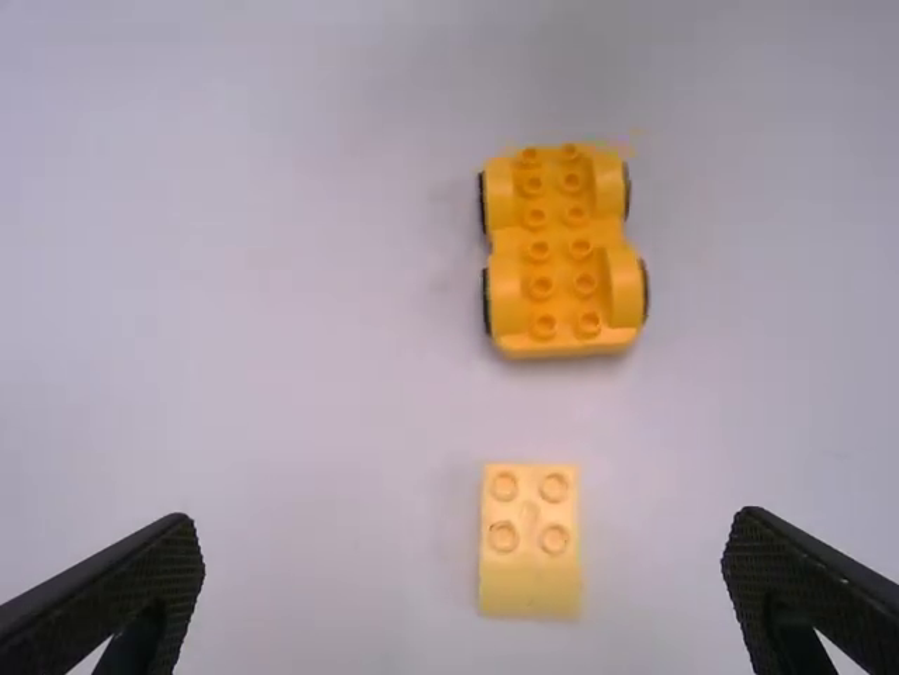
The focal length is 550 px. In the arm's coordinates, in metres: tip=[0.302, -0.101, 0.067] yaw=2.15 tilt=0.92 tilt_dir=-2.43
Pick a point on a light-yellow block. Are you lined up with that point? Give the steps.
Light-yellow block: at (530, 540)
Spot straight below the gripper: (512, 569)
Gap right in the image ≈ 0.006 m
Gap up in the image ≈ 0.009 m
Image right, in the arm's axes = (cos(yaw), sin(yaw)) = (cos(2.15), sin(2.15)) = (-0.547, 0.837)
Image up, in the arm's axes = (-sin(yaw), cos(yaw)) = (-0.837, -0.547)
Move = gap right × image right + gap up × image up = 0.006 × (-0.547, 0.837) + 0.009 × (-0.837, -0.547) = (-0.011, 0.000) m
New position = tip + move = (0.302, -0.101) + (-0.011, 0.000) = (0.291, -0.101) m
Length of the move = √((-0.011)² + 0.000²) = 0.011 m
Lined up (within 0.02 m)? 0.011 < 0.02, so yes
